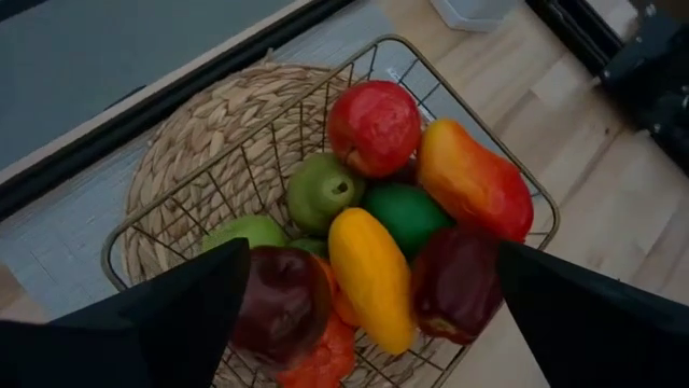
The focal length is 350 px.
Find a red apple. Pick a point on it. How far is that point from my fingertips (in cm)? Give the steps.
Where the fingertips would meet: at (379, 258), depth ≈ 11.0 cm
Red apple: at (374, 119), depth ≈ 27.3 cm
Forward = object depth - fingertip depth = 27.3 - 11.0 = 16.3 cm
Right of the fingertips ≈ 1.1 cm
Down from the fingertips ≈ -8.0 cm
Total distance = √(forward² + right² + down²) = √(16.3² + 1.1² + (-8.0)²) = 18.2 cm
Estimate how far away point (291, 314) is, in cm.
21.4
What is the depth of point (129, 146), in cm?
34.7
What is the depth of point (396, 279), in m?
0.256
